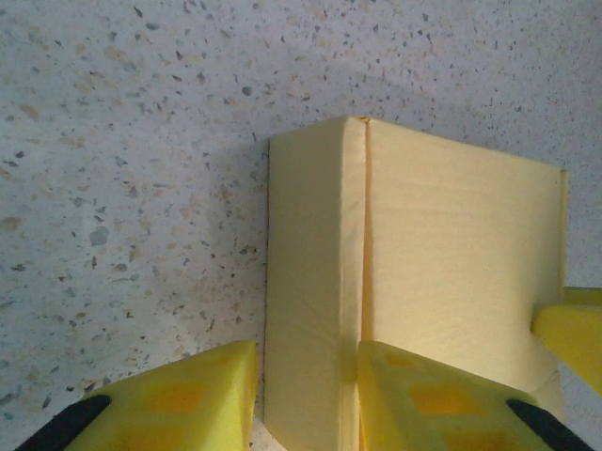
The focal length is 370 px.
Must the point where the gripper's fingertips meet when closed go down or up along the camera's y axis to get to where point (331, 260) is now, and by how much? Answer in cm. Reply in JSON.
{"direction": "up", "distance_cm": 2.5}

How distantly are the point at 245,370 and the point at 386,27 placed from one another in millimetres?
150

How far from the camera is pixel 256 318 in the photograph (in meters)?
0.124

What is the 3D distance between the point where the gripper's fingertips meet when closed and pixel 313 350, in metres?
0.010

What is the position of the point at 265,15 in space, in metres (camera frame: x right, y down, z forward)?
(-0.012, -0.070, 0.122)

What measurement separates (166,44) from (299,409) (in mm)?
113

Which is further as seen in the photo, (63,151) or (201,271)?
(201,271)

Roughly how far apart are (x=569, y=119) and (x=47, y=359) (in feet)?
1.216

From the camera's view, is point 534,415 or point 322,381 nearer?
point 534,415

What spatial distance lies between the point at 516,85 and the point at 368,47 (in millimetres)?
142

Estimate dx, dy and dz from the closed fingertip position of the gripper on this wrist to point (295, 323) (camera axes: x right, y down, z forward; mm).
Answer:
(-3, -5, 17)

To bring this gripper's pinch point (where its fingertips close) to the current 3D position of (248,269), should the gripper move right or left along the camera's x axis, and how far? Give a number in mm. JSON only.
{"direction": "left", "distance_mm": 19}

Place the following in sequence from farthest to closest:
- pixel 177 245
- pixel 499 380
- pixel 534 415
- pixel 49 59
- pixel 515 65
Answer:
pixel 515 65, pixel 499 380, pixel 177 245, pixel 49 59, pixel 534 415

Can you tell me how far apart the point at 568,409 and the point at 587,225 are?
0.166 meters

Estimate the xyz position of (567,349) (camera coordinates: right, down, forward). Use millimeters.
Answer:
(104, 49, 142)

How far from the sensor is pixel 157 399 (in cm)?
6.5

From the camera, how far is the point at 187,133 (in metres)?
0.107

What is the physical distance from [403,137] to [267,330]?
0.249 ft

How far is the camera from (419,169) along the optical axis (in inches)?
4.36

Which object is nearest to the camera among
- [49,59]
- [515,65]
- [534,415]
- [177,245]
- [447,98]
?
[534,415]

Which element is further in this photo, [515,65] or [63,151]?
[515,65]

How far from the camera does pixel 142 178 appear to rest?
3.95 inches

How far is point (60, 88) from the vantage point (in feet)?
0.289

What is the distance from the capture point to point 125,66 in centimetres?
9.6

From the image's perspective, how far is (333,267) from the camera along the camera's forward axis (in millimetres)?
96

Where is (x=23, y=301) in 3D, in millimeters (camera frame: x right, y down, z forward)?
(-65, 18, 85)

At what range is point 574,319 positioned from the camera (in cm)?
14.0
